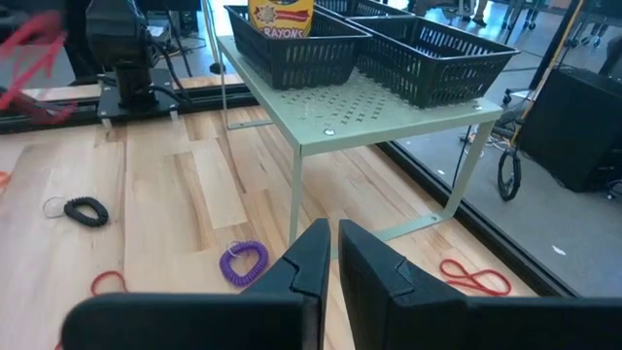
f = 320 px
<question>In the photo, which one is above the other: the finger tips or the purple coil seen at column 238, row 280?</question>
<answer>the finger tips</answer>
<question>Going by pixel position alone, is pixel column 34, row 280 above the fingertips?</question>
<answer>no</answer>
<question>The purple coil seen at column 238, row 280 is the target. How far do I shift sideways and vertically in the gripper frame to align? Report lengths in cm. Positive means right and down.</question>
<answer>(-8, 15)</answer>
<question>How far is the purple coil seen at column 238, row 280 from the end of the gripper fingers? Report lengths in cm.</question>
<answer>23</answer>
